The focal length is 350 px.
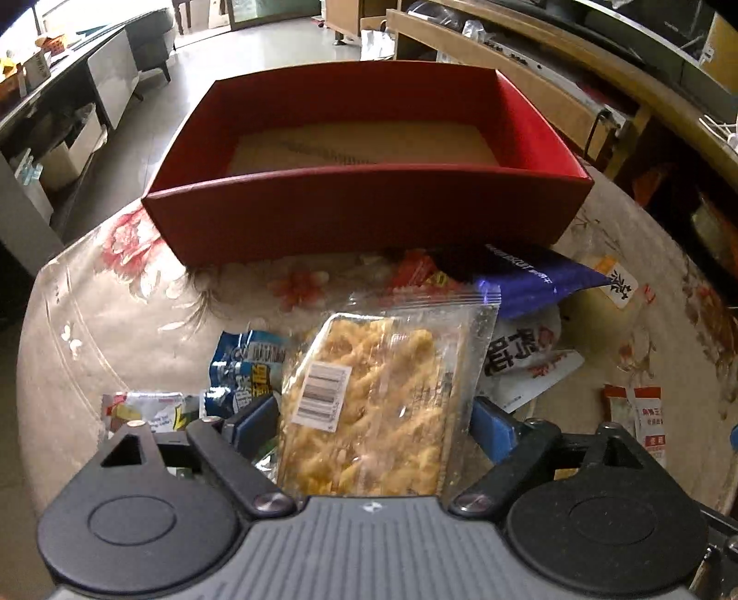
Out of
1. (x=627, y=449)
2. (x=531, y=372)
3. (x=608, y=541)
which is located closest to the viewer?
(x=608, y=541)

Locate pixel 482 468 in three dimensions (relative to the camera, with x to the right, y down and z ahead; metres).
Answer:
(0.058, 0.078, 0.161)

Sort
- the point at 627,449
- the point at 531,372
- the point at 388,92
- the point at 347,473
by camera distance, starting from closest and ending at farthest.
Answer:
the point at 627,449 → the point at 347,473 → the point at 531,372 → the point at 388,92

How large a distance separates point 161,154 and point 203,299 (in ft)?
2.789

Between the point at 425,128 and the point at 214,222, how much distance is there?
0.224 meters

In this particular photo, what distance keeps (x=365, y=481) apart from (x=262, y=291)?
137mm

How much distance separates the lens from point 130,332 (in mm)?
188

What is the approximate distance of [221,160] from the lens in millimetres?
255

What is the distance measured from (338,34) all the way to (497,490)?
68.73 inches

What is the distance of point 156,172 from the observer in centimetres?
16.5

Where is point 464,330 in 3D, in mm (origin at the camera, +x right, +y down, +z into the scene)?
(37, 4, 131)

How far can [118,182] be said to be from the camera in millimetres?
688

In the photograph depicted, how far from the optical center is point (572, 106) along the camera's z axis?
1.068ft

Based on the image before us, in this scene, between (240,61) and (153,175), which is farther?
(240,61)

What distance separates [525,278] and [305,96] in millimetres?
255

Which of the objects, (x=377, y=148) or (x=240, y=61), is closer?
(x=377, y=148)

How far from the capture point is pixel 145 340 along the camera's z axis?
186 mm

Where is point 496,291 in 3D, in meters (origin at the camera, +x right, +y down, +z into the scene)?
(0.057, -0.013, 0.148)

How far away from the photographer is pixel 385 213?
19.1 cm

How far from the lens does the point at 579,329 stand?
178 millimetres

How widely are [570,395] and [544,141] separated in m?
0.183

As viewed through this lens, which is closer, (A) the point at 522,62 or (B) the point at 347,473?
(B) the point at 347,473

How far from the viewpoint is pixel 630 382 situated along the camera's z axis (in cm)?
18.3
